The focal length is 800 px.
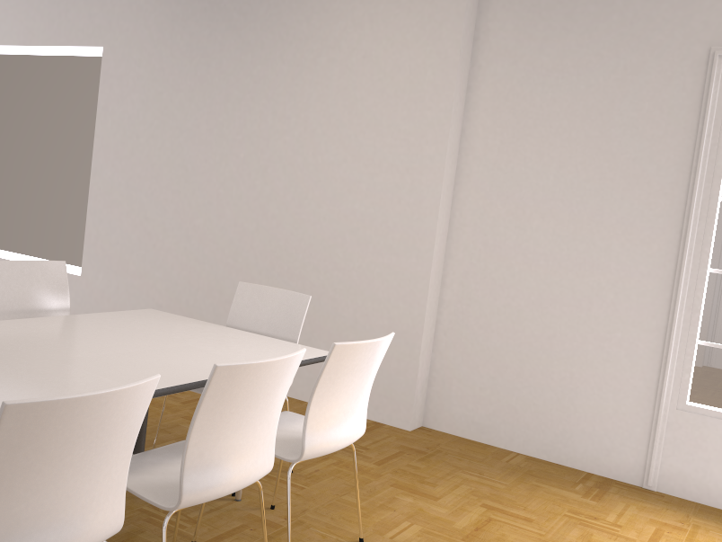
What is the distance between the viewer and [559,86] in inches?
192

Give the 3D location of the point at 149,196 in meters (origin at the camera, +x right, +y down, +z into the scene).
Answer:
(-1.69, -0.60, 6.32)

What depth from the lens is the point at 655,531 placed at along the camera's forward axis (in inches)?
158

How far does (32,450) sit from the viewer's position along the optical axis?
1.81m

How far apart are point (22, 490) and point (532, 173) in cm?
380

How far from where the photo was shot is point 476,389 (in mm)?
5172

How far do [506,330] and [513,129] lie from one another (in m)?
1.26

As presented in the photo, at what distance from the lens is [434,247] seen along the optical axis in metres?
5.11

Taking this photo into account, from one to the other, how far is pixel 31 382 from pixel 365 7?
143 inches

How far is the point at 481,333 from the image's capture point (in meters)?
5.15

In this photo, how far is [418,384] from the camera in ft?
17.1

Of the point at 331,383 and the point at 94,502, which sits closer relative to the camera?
the point at 94,502

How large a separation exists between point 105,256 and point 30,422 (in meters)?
5.03

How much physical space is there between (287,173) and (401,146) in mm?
916

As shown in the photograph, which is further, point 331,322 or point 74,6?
point 74,6

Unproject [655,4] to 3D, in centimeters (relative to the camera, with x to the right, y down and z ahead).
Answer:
(169, -153, 459)

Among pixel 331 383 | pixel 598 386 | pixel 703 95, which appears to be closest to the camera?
pixel 331 383

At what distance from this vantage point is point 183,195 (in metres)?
6.14

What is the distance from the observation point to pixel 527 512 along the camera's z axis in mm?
4033

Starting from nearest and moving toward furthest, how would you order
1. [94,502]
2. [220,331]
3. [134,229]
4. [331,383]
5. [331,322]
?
1. [94,502]
2. [331,383]
3. [220,331]
4. [331,322]
5. [134,229]

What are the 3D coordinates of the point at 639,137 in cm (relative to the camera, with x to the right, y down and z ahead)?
(162, -78, 465)

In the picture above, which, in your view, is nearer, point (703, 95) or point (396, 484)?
point (396, 484)

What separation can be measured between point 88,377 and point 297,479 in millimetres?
1607
